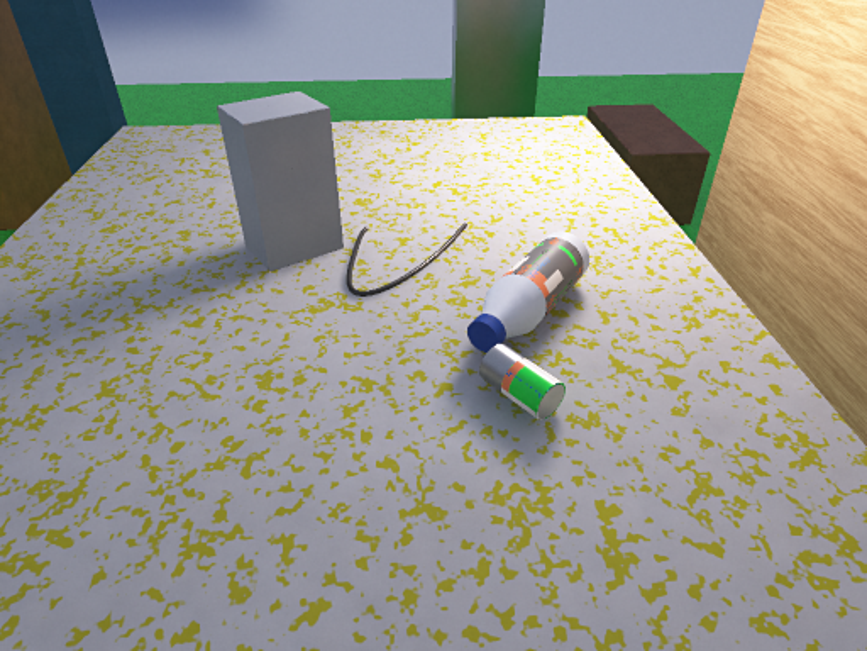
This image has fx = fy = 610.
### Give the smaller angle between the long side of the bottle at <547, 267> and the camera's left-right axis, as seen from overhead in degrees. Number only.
56

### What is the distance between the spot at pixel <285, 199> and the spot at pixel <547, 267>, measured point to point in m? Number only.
0.266

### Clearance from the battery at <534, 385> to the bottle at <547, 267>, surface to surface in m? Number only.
0.006

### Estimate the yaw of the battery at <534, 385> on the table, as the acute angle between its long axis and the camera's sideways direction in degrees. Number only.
50

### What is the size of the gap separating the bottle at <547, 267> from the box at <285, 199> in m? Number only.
0.199

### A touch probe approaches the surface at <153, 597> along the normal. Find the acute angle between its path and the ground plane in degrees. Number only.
90

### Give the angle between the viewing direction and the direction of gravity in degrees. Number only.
54

